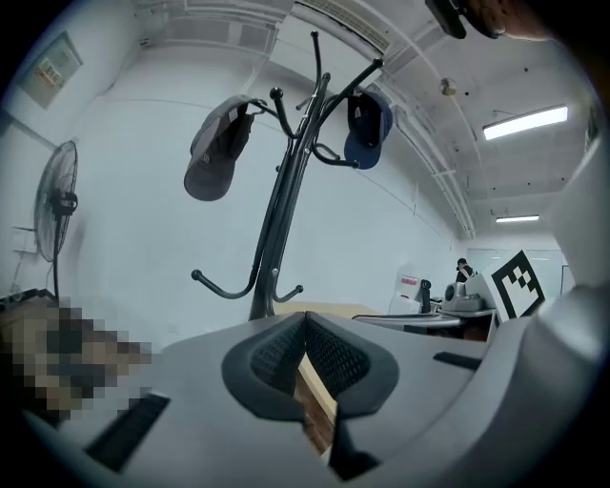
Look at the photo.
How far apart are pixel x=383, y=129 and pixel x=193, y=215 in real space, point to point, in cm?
Roughly 115.5 cm in a straight line.
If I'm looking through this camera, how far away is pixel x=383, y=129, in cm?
Looks like 29.0 cm.
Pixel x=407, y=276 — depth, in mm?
Its depth is about 1625 mm.
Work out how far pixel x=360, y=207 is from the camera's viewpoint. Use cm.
It's 144.8 cm away.
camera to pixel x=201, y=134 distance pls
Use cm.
20.5 cm.
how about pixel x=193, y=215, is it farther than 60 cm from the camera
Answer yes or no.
yes
